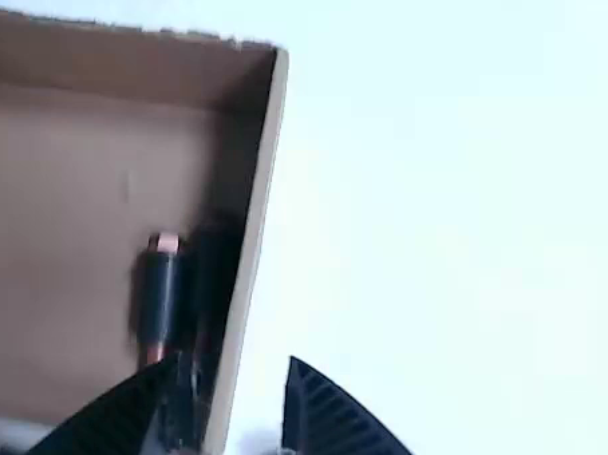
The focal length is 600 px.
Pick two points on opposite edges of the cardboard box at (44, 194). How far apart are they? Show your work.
Real size ≈ 15.6 cm
Endpoints: (8, 415), (74, 21)
Size in pixels = √((74 - 8)² + (415 - 21)²) = 399 px
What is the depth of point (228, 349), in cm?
19.9
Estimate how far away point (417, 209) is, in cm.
26.0
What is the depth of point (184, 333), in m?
0.242
